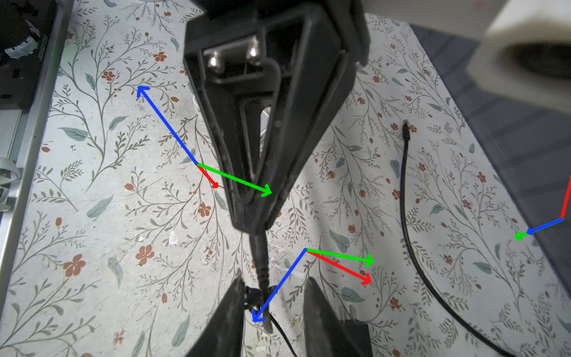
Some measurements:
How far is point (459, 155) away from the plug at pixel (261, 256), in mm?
455 mm.
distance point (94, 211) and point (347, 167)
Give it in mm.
332 mm.
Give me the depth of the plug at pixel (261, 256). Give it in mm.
95 mm.
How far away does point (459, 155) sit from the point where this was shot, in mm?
375 mm.
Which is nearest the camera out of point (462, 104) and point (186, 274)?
Point (186, 274).
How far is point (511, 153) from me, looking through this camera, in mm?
387 mm.
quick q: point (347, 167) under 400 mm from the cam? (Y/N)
Y.
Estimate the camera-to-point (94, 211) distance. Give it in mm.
225 mm.
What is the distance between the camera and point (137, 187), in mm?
244 mm.
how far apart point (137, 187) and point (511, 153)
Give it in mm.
642 mm.
